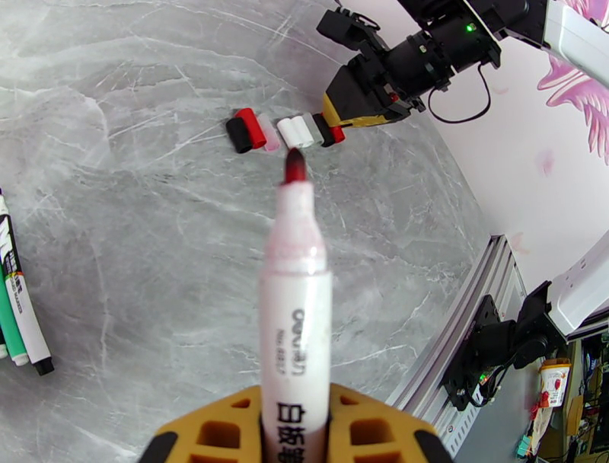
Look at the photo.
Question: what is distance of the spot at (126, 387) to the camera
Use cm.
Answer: 16.9cm

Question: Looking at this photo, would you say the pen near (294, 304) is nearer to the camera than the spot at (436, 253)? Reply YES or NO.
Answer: YES

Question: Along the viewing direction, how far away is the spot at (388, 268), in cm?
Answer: 33.5cm

